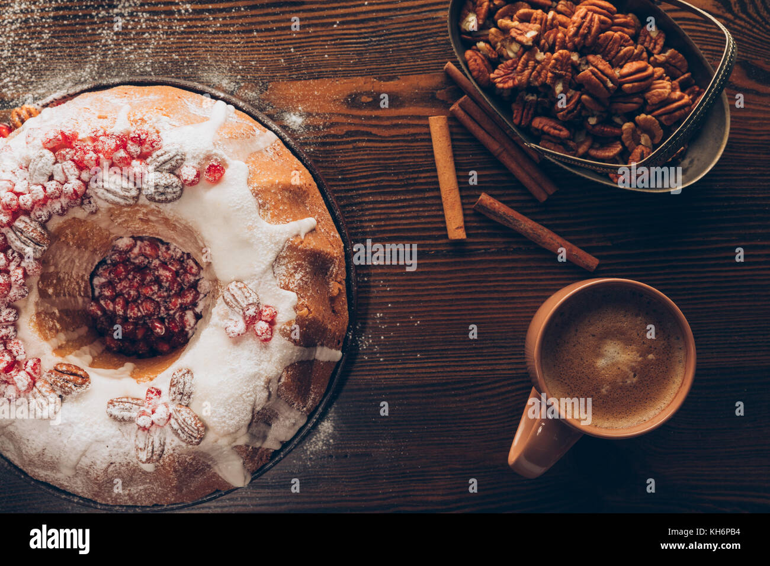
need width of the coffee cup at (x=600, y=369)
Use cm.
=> 8.5
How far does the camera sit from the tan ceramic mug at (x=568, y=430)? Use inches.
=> 11.7
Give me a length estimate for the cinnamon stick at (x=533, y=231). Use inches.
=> 3.0
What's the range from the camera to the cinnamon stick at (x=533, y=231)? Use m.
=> 0.344
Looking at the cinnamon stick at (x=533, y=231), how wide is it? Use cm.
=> 0.9
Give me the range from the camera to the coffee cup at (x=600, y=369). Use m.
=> 0.303
